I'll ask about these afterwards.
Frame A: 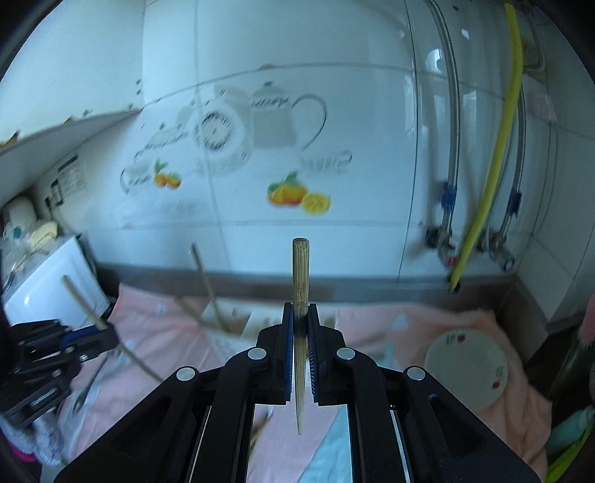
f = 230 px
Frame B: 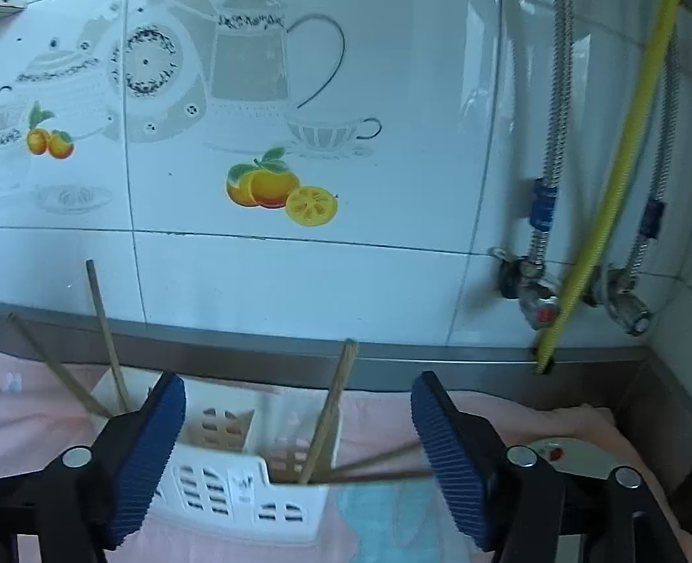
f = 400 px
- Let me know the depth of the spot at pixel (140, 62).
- About 28.0 centimetres from the camera.
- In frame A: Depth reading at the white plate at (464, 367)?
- About 30.6 centimetres.
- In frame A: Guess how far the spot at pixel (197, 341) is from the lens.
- The depth is 43.3 centimetres.
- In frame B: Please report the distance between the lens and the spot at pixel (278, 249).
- Maybe 37.0 centimetres.
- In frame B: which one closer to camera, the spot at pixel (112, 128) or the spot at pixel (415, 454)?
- That's the spot at pixel (112, 128).
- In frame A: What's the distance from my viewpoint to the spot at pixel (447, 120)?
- 24.3 centimetres or so.
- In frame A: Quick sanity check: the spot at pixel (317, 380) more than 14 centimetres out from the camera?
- no
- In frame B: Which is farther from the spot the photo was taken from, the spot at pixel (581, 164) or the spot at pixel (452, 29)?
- The more distant is the spot at pixel (581, 164).
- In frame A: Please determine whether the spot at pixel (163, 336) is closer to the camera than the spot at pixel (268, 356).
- no
